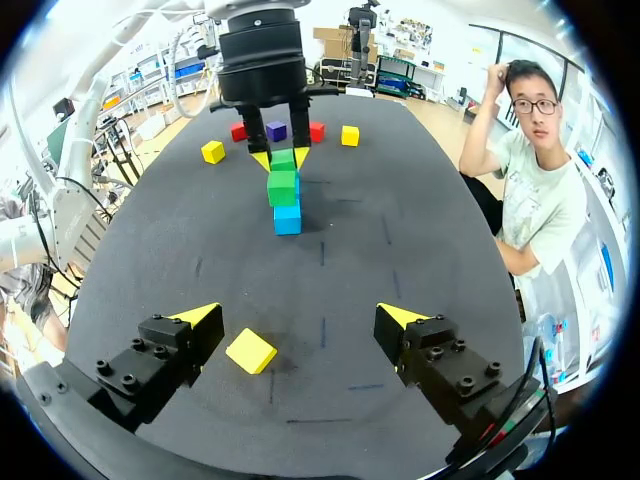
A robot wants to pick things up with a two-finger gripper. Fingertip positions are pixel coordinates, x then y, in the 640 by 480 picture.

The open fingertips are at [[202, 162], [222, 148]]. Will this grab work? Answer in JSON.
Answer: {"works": true}

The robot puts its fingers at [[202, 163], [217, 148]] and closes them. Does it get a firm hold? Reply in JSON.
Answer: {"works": true}

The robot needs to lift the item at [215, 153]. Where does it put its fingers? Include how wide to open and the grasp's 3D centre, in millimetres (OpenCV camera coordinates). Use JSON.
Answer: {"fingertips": [[201, 165], [226, 147]], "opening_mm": 66, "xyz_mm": [-173, -145, 352]}

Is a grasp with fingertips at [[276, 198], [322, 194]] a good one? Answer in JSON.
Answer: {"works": false, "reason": "finger_hits_object"}

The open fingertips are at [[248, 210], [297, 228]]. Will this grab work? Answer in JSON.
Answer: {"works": false, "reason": "slips"}

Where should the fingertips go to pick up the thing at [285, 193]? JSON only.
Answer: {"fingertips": [[262, 199], [308, 198]]}

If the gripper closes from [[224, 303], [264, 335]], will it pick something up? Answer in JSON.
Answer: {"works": false, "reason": "finger_hits_object"}

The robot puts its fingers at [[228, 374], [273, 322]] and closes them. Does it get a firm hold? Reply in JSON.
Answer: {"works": true}

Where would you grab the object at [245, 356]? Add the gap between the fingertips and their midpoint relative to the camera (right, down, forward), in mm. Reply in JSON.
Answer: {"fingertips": [[234, 335], [278, 370]], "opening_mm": 53, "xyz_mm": [-46, 109, 166]}

